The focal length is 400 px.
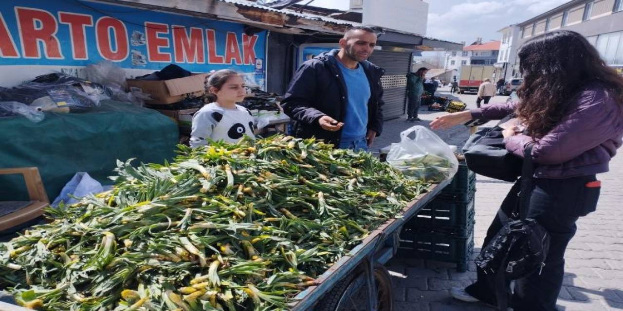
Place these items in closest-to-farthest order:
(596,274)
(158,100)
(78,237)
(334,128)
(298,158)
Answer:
(78,237) → (298,158) → (334,128) → (596,274) → (158,100)

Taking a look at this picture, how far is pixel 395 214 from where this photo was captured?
227cm

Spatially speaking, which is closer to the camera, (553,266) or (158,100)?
(553,266)

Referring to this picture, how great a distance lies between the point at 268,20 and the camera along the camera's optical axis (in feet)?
19.1

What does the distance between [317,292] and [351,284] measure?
0.57 metres

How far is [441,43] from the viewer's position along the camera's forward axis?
1322 centimetres

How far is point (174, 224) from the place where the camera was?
1.67 metres

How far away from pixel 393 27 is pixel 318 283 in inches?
523

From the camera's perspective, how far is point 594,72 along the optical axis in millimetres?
2268

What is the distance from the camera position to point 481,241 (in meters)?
4.38

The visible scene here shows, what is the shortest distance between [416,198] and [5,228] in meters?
2.81

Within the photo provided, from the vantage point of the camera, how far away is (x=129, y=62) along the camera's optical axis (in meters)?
5.39

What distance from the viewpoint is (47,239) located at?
1.70m

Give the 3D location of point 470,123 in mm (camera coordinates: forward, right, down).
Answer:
(3174, 1279, -260)

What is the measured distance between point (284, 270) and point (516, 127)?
1877 millimetres

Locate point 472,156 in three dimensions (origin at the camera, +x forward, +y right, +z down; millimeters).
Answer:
(2668, 1088, 8)

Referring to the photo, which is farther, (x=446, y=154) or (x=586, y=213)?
(x=446, y=154)

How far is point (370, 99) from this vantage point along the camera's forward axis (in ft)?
12.4

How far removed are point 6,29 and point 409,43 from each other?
9386 mm

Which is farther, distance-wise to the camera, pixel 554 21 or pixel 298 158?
pixel 554 21

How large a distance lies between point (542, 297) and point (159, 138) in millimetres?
4041

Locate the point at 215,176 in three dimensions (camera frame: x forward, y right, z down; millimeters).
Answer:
(1957, -473, 102)

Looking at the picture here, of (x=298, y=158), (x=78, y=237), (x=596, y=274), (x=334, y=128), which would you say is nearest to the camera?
(x=78, y=237)
